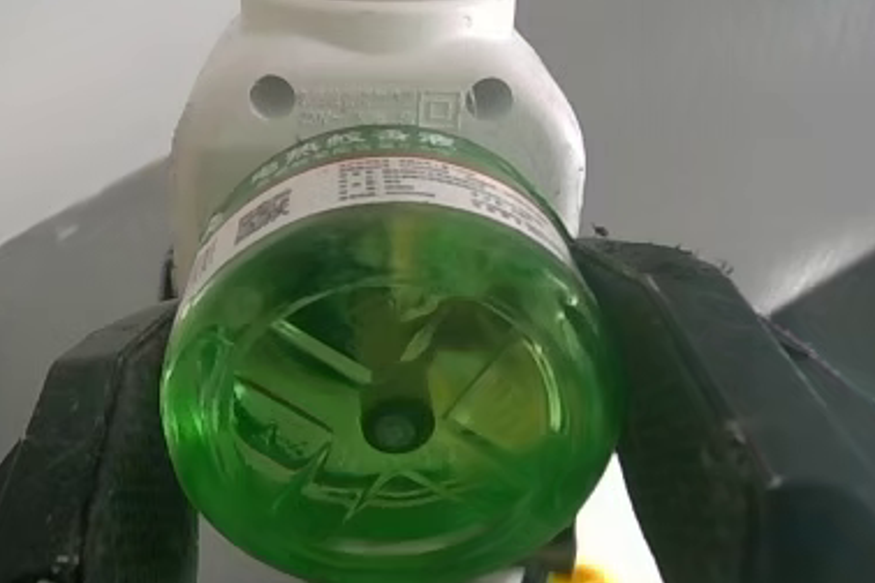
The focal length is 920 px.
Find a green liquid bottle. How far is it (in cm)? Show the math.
Location: (392, 410)
Edge pixels: (167, 434), (588, 293)
Size in the image = √((588 − 167)² + (434 − 293)²) = 444 px
Real size ≈ 4.0 cm
Distance from the camera = focal length × real size ÷ size in the image = 920 × 4.0 ÷ 444 = 8.3 cm
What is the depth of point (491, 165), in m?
0.09
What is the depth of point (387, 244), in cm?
8.0
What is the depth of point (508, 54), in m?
0.11
